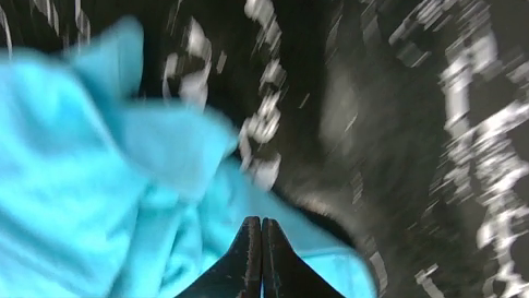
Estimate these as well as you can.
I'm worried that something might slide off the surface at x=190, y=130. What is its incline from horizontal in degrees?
37
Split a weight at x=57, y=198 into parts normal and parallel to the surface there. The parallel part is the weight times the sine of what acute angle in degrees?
14
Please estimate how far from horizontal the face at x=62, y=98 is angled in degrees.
15
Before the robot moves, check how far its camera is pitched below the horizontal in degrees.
78
